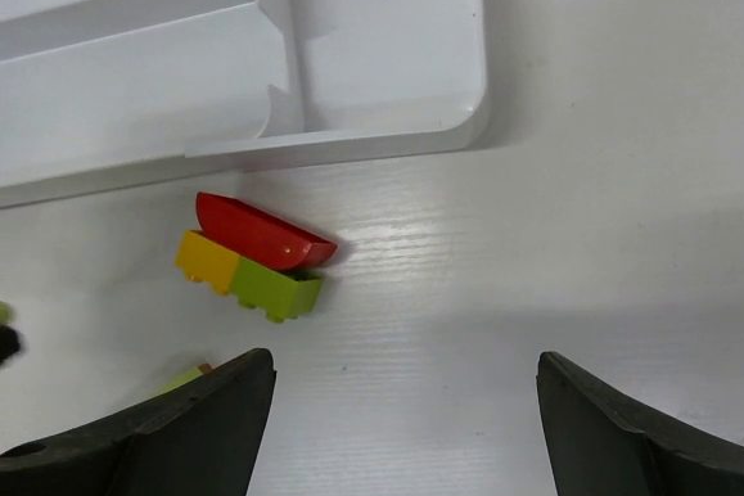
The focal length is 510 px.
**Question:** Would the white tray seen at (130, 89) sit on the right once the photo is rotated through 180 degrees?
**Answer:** yes

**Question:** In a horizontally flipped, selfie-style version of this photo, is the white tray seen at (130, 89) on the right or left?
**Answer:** right

